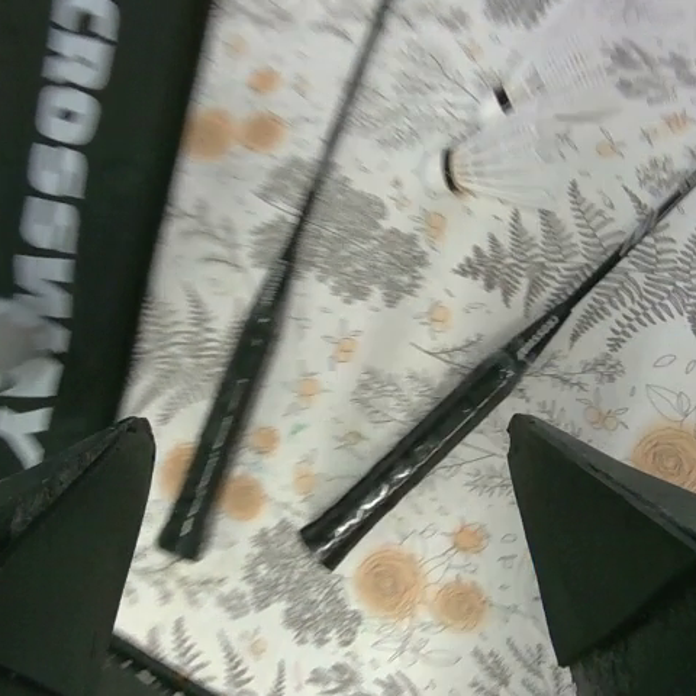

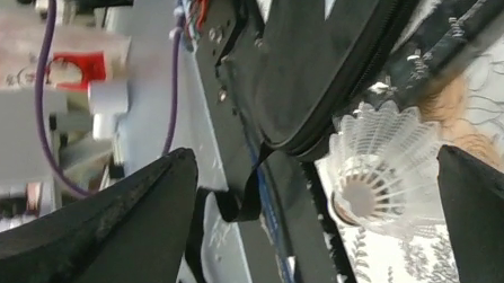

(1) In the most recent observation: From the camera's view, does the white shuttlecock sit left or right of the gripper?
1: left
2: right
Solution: 2
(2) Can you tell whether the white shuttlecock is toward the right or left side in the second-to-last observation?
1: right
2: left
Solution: 1
